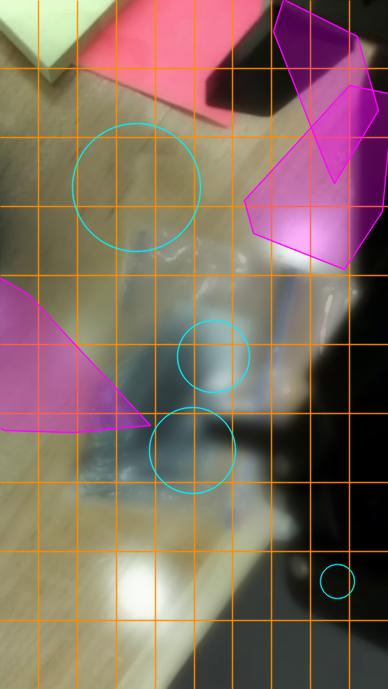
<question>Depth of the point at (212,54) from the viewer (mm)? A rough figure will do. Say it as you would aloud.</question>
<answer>One hundred ninety-six millimetres.</answer>
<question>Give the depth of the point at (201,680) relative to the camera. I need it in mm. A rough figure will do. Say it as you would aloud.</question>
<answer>Two hundred thirty-four millimetres.</answer>
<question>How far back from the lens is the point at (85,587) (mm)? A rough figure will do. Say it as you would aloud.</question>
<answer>Two hundred nine millimetres.</answer>
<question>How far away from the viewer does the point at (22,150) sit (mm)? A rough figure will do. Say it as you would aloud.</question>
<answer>One hundred eighty-three millimetres.</answer>
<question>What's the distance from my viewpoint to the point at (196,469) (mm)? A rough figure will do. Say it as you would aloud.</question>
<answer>Two hundred fifteen millimetres.</answer>
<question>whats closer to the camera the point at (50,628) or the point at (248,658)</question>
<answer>The point at (50,628).</answer>
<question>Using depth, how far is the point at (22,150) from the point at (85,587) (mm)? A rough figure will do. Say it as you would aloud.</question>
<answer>One hundred sixty-two millimetres.</answer>
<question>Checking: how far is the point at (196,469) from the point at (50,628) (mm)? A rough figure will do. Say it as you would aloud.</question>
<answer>Eighty-three millimetres.</answer>
